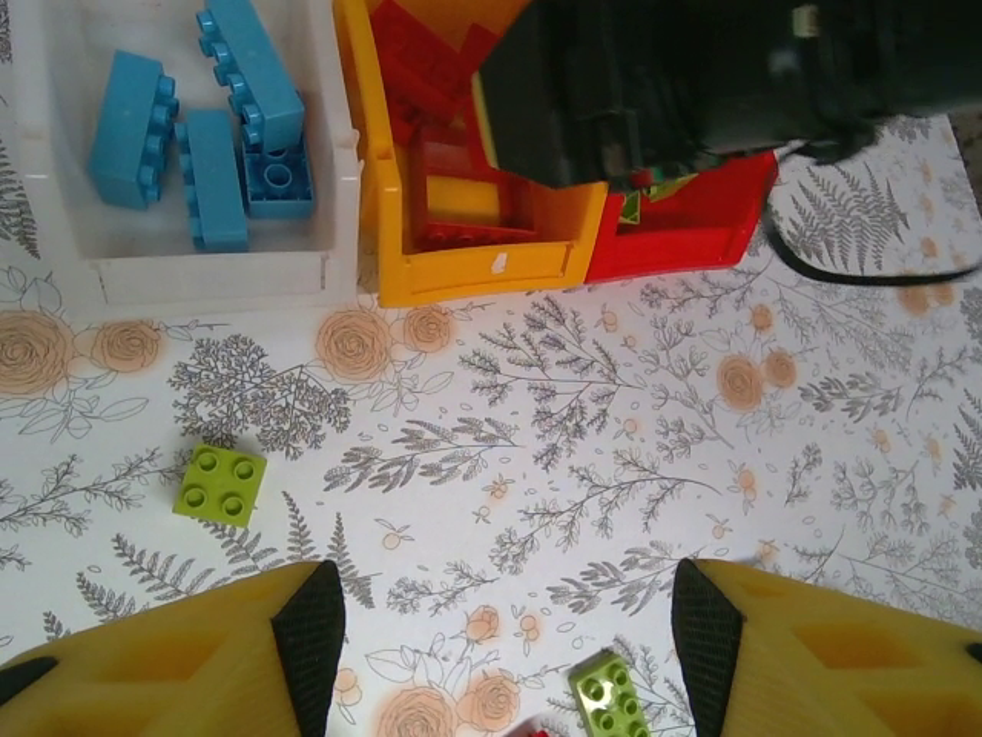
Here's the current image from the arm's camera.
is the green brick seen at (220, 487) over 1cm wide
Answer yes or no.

Yes.

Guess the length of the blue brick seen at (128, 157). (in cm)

Tip to tip, the blue brick seen at (128, 157) measures about 6.9cm.

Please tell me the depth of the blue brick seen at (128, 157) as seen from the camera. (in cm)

The image puts the blue brick seen at (128, 157) at a depth of 26.5cm.

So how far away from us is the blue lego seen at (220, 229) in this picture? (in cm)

The camera's distance to the blue lego seen at (220, 229) comes out to 27.4cm.

